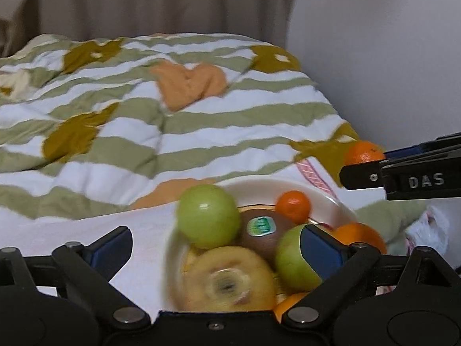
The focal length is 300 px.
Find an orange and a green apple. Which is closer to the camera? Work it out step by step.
Orange: at (294, 205), depth ~ 27.5 cm
Green apple: at (208, 216), depth ~ 22.8 cm
Compare the depths: 22.8 < 27.5
Answer: green apple
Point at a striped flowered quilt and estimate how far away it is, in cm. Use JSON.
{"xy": [59, 128], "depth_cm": 63.3}
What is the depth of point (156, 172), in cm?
59.7
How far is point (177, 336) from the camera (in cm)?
5.5
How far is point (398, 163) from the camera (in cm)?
14.1
